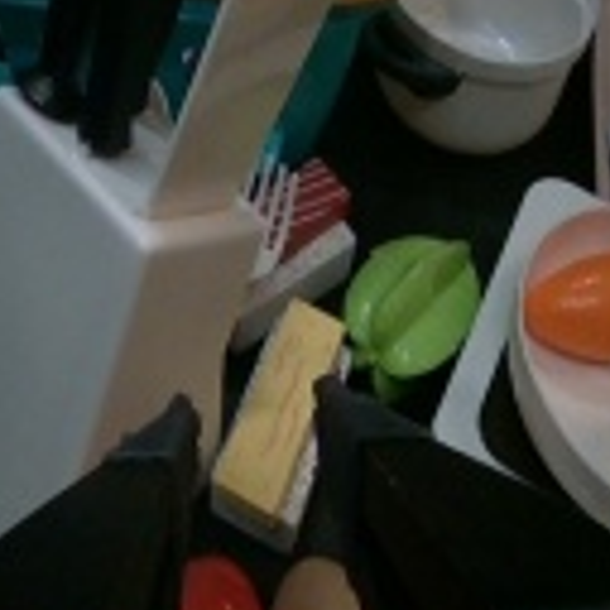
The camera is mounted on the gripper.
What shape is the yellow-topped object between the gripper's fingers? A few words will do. A long rectangular block
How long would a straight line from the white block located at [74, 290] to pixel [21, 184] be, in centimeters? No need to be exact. about 3cm
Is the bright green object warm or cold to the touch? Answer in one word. Unknown
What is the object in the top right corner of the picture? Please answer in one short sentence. It is a white pot with a dark handle.
